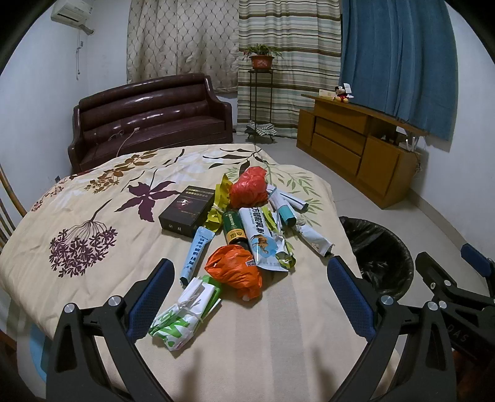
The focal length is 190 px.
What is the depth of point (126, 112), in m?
1.718
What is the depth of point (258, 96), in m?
2.152
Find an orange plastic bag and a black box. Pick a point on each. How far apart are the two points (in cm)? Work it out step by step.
Orange plastic bag: at (227, 265), depth ≈ 17.1 cm
Black box: at (186, 214), depth ≈ 24.9 cm
Gap across the image ≈ 8.0 cm
Depth gap = 24.9 - 17.1 = 7.8 cm
Distance = sqrt(gap across the image^2 + depth gap^2) = sqrt(8.0^2 + 7.8^2) = 11.2 cm
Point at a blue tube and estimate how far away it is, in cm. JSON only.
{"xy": [203, 236], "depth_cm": 23.5}
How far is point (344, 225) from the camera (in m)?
0.432
